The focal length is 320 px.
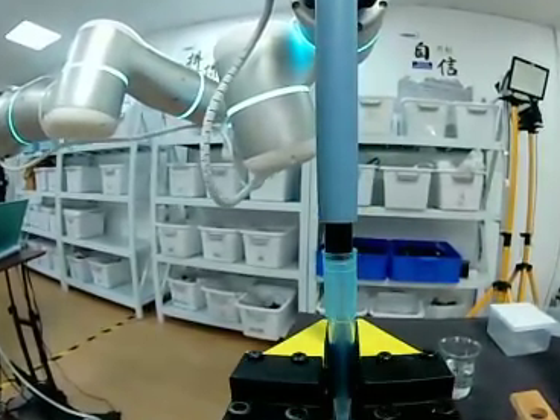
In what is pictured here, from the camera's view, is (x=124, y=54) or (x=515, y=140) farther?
(x=515, y=140)

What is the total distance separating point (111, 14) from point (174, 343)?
9.694 feet

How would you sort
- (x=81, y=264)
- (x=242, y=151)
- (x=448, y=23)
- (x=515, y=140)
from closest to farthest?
(x=242, y=151)
(x=515, y=140)
(x=448, y=23)
(x=81, y=264)

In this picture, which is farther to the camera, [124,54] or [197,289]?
[197,289]

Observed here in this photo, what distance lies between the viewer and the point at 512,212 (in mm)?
1431

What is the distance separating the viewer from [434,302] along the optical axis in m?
2.049

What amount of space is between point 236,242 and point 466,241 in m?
1.657

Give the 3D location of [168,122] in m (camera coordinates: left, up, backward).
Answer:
(0.852, 0.634, -2.235)

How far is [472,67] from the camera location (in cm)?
199.9

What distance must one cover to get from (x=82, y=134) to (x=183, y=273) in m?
2.296

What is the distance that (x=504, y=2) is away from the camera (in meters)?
1.668

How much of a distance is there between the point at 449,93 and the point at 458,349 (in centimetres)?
224.7

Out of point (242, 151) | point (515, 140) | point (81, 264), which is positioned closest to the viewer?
point (242, 151)

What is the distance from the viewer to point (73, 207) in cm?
307.1

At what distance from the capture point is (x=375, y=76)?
2243mm

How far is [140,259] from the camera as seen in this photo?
2.608 meters

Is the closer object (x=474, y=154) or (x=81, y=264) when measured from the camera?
(x=474, y=154)

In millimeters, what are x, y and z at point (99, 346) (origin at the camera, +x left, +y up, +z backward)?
(1282, -903, -1809)

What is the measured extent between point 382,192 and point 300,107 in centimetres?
162.2

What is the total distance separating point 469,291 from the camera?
196.9 cm

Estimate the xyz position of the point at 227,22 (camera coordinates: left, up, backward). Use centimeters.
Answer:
(56.7, 172.6, -261.4)

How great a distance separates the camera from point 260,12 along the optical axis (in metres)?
2.534

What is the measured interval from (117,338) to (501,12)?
154.44 inches
